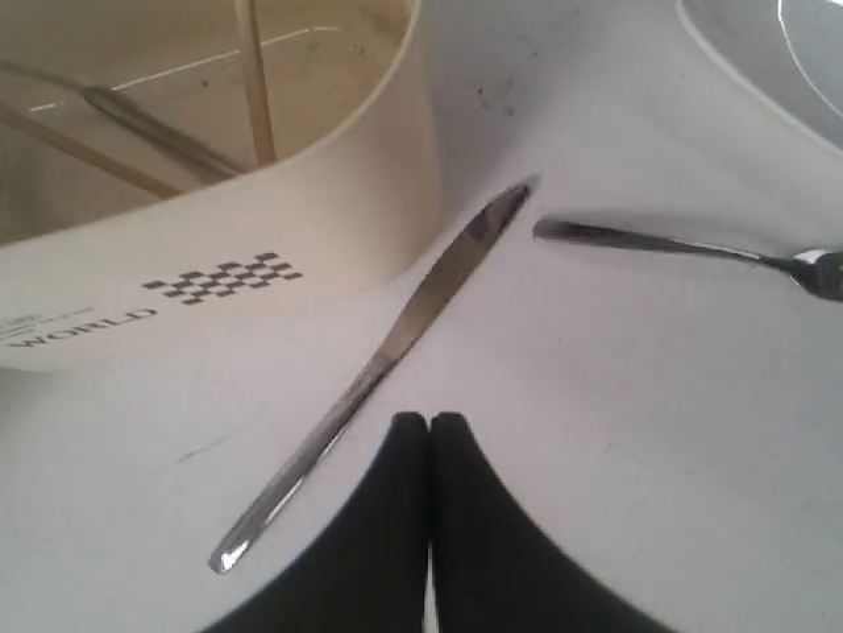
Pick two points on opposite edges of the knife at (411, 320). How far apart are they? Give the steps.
Actual size ≈ 21.5 cm
Endpoints: (212, 569), (520, 184)
Apparent size = √((520 − 212)² + (569 − 184)²) = 493 px
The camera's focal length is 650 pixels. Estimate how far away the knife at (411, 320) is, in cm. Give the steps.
Depth = focal length × actual size / apparent size = 650 × 21.5 / 493 = 28.3 cm
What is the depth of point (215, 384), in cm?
29.7
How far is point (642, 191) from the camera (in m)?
0.29
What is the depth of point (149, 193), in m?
0.33
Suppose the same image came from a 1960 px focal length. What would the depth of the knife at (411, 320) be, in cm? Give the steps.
Depth = focal length × actual size / apparent size = 1960 × 21.5 / 493 = 85.5 cm
